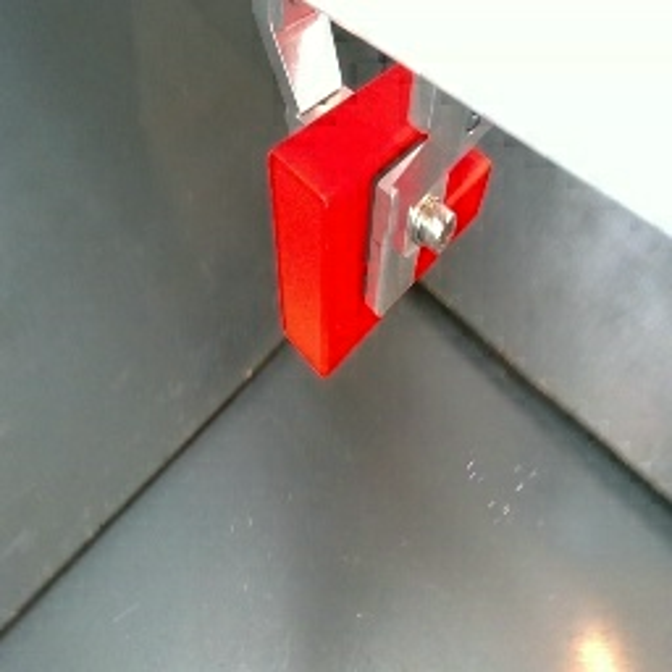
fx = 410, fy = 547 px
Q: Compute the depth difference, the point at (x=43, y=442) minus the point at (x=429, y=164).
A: 5 centimetres
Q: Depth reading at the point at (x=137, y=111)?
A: 18 centimetres
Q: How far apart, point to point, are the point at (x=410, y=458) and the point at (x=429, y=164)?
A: 13 centimetres
